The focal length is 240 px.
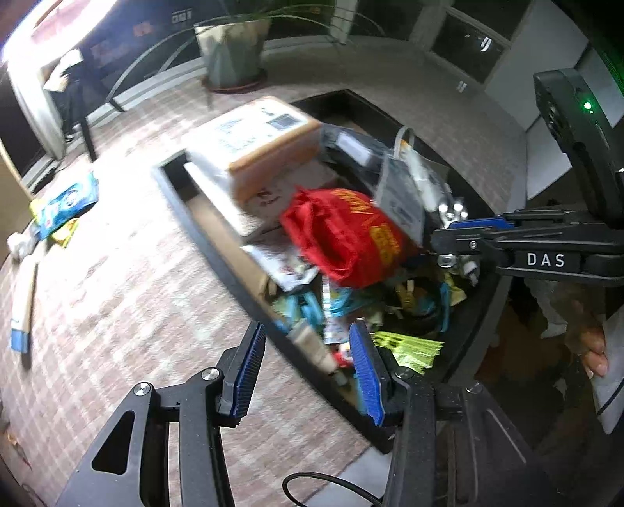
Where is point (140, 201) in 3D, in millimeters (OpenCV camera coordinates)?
(-205, -77, 234)

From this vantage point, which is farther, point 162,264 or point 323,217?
point 162,264

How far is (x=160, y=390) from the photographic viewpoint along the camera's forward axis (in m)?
0.068

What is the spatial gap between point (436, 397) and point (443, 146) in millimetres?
465

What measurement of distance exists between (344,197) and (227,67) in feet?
1.116

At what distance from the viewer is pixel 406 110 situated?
40.0cm

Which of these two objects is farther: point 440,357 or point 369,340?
point 440,357

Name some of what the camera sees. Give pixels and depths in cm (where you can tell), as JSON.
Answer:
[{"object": "black tray", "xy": [218, 250]}, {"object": "tan cardboard box", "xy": [269, 144], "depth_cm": 18.0}, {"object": "red bag", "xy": [347, 238], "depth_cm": 17.5}, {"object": "yellow shuttlecock", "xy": [413, 346], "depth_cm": 17.7}, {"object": "blue packet", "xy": [66, 202]}, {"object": "potted plant", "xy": [230, 51]}]

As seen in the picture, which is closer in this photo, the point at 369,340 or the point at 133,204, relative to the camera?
the point at 369,340

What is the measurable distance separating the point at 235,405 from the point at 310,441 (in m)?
0.159

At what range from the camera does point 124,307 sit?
189 mm

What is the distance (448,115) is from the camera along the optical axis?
44.7 centimetres

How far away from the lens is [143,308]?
193 mm

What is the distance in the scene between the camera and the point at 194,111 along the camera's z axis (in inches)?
12.07

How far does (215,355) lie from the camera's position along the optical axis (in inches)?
7.54

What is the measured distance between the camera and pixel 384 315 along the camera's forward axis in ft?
0.686

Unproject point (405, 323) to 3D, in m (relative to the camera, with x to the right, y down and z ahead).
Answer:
(0.092, 0.056, 0.210)

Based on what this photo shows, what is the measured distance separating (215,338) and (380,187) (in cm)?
19.4
